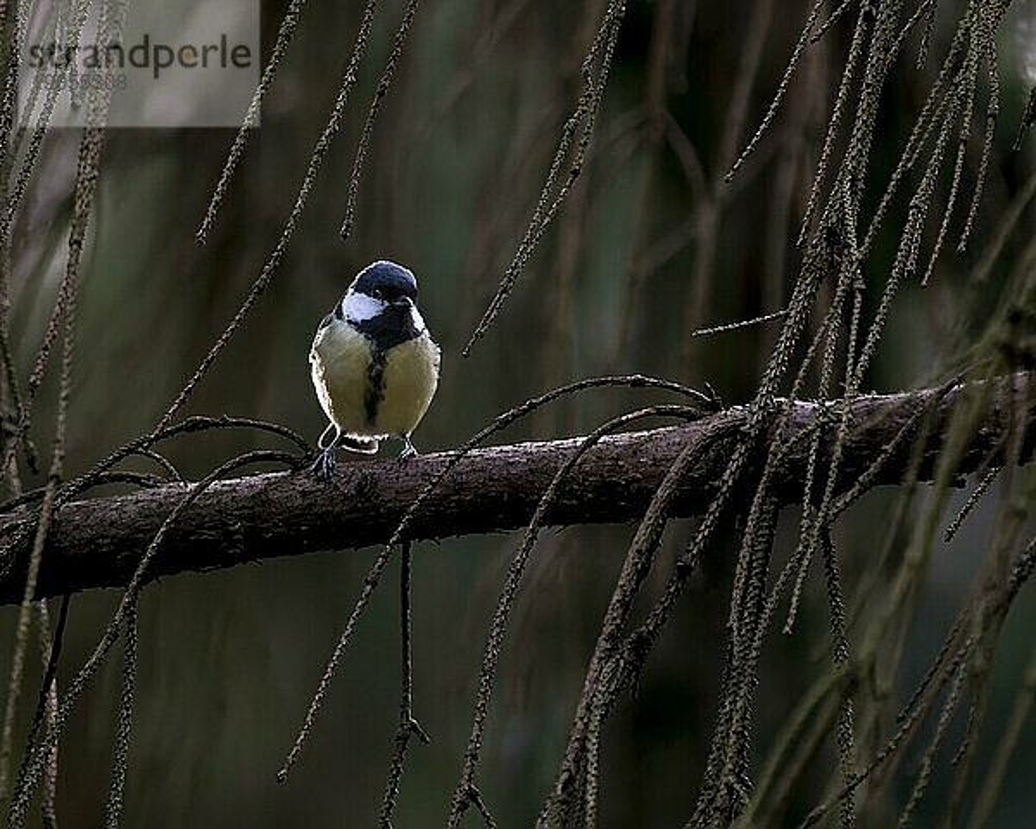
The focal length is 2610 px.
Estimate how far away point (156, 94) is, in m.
1.016
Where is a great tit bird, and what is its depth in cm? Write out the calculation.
Position in the image: (373, 365)
Edges: (328, 474), (391, 263)
Span in the image = sqrt((391 - 328)**2 + (474 - 263)**2) = 220 px
Real span ~ 10.2 cm
Distance from the camera = focal length * real span / span in the image = 2610 * 10.2 / 220 = 121.0 cm
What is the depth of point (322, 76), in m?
1.040
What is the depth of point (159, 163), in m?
1.021
